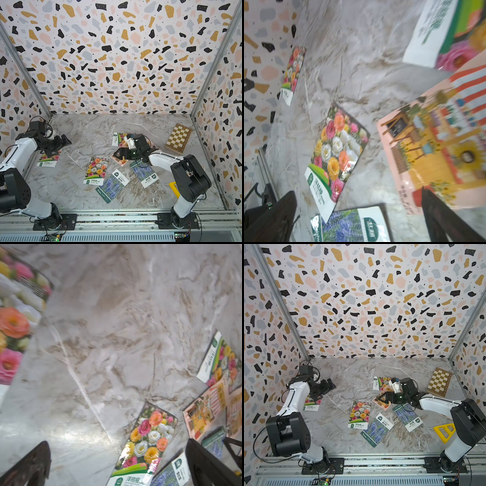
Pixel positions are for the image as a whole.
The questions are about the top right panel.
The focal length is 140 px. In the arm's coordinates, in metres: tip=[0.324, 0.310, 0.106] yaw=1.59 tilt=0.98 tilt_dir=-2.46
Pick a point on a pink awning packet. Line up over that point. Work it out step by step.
Pink awning packet: pixel (461, 136)
Spot straight below the gripper: (409, 182)
Error right in the picture: about 0.056 m
Error up in the picture: about 0.044 m
Picture right, in the arm's axes = (cos(yaw), sin(yaw)) = (cos(1.59), sin(1.59)) = (-0.019, 1.000)
Picture up, in the arm's axes = (-sin(yaw), cos(yaw)) = (-1.000, -0.019)
Move = error right * picture right + error up * picture up = 0.056 * (-0.019, 1.000) + 0.044 * (-1.000, -0.019) = (-0.045, 0.055) m
Target = tip + move = (0.324, 0.310) + (-0.045, 0.055) = (0.279, 0.365) m
Distance to move = sqrt((-0.045)^2 + 0.055^2) = 0.071 m
Lined up before moving (within 0.02 m)? 0.071 >= 0.02, so no
